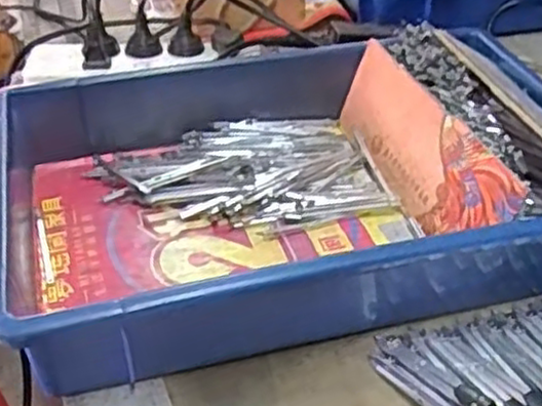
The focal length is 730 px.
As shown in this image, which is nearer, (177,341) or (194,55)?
(177,341)

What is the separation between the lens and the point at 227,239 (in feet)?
1.79

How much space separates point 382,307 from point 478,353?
7.1 cm

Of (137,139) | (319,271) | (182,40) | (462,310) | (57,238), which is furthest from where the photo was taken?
(182,40)

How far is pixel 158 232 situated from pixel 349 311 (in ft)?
0.56

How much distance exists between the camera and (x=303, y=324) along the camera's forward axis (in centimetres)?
44.9

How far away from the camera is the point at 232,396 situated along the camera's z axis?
42.5 centimetres

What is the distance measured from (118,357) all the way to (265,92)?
0.31m

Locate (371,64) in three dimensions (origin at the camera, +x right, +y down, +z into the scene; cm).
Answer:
(8.5, -11.6, 62.8)

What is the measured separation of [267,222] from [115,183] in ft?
0.42

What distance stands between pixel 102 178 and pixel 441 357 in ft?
1.02

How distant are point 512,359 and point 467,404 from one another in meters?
0.05

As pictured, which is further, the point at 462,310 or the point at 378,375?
the point at 462,310

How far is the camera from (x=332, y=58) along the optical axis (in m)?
0.64

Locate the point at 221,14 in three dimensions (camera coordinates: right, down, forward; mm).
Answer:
(-51, -196, 798)

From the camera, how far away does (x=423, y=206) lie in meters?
0.54

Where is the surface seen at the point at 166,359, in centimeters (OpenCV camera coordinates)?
(-6.2, 9.4, 43.2)

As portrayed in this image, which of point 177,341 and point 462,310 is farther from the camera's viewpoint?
point 462,310

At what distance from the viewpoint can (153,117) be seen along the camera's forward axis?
2.058ft

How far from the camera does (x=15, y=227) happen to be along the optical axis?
54.8 centimetres

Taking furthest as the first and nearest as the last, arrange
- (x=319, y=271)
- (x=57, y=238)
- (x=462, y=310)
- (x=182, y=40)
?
(x=182, y=40) → (x=57, y=238) → (x=462, y=310) → (x=319, y=271)

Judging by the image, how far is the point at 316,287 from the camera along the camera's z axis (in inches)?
16.61

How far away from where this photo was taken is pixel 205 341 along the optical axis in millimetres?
430
